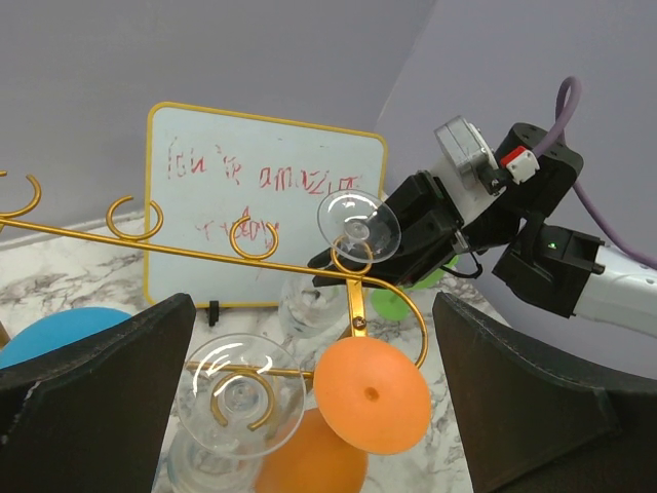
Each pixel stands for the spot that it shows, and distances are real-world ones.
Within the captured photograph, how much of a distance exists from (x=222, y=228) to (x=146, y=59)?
0.236 meters

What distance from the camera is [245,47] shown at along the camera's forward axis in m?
0.584

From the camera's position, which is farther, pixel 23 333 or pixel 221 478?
pixel 221 478

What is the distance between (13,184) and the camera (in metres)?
0.528

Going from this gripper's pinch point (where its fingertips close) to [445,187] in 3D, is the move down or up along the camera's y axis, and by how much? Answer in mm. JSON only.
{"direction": "up", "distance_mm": 72}

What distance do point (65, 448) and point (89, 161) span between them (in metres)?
0.596

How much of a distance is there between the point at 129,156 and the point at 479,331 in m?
0.628

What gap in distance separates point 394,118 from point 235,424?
845 millimetres

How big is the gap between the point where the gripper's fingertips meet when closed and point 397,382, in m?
0.129

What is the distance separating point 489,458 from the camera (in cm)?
9.9

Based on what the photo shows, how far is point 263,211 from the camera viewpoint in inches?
23.28

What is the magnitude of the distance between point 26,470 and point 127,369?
3.3 centimetres

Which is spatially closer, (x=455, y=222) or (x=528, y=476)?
(x=528, y=476)

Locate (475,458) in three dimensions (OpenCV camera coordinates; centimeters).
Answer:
(3.9, 5.6, 10.8)

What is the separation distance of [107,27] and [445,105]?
614mm

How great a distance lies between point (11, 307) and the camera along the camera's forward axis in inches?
20.60

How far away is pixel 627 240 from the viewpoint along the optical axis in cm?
64.7

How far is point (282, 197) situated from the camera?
59.8cm

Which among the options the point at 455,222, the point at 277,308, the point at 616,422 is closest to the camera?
the point at 616,422

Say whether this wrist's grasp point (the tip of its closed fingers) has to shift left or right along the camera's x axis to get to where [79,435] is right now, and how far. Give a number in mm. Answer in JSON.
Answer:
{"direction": "left", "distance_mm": 45}

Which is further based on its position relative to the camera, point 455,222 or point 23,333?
point 455,222

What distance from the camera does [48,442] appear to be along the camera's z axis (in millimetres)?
72

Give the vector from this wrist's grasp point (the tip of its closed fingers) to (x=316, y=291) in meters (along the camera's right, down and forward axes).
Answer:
(-0.007, 0.018, 0.226)

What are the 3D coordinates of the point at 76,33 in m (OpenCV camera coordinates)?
(-0.280, -0.239, 0.436)

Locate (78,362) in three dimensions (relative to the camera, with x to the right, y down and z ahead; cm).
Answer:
(-5.4, 2.3, 8.4)

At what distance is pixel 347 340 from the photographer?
0.853 ft

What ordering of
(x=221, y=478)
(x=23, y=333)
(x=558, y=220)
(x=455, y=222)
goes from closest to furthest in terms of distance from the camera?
(x=23, y=333) < (x=221, y=478) < (x=455, y=222) < (x=558, y=220)
